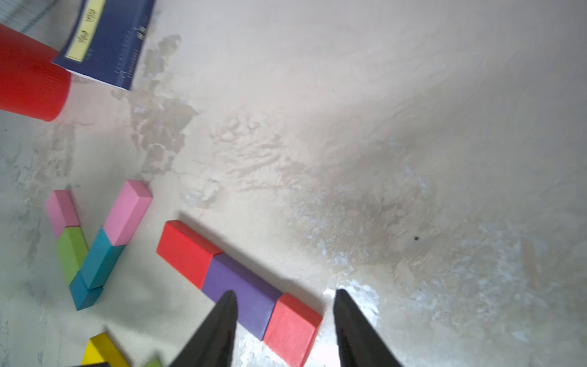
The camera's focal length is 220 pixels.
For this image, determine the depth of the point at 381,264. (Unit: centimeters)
Approximately 13.9 centimeters.

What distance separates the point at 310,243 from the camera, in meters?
0.157 meters or so.

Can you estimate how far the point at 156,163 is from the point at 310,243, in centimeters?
18.5 centimeters

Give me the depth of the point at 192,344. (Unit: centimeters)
6.5 centimeters from the camera.

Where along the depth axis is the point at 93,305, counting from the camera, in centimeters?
Somewhere near 24.6 centimeters.

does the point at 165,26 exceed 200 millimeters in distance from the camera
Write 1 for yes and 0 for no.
1

